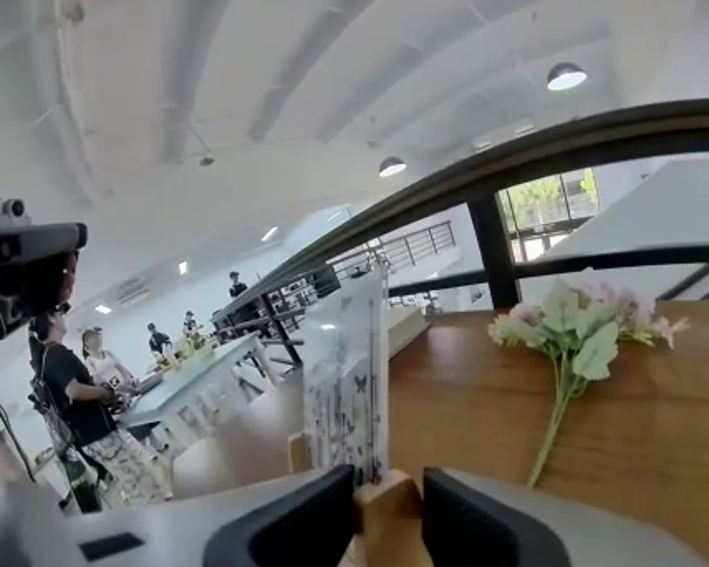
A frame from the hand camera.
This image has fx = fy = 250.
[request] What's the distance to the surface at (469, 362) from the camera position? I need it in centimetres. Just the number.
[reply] 30
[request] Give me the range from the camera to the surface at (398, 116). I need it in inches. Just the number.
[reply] 193
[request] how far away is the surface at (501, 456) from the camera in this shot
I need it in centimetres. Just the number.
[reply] 15
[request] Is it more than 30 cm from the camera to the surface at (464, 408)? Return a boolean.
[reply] false
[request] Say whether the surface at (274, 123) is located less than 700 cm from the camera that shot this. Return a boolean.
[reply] true
